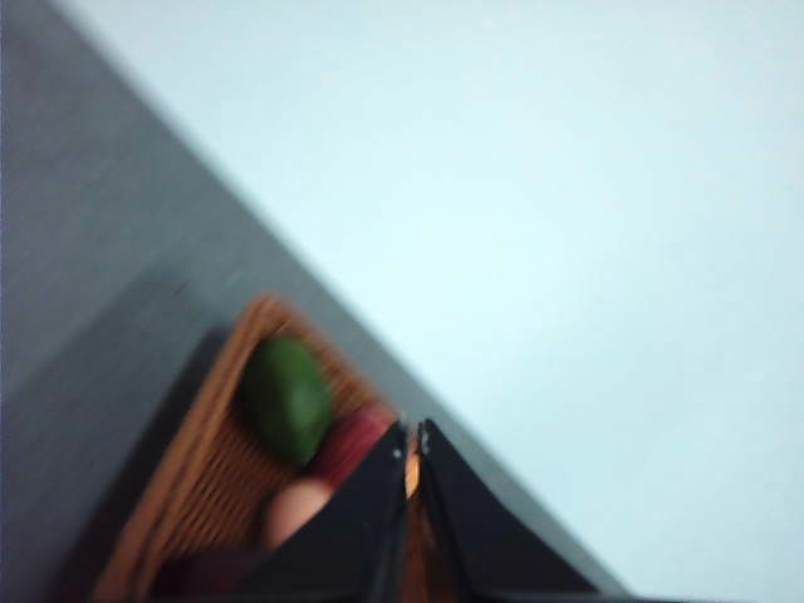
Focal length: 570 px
How is the green vegetable positioned relative to the camera? Give its x, y, z in cm, where the axes are x right, y down, z forward.
(-8.7, 5.5, 36.7)

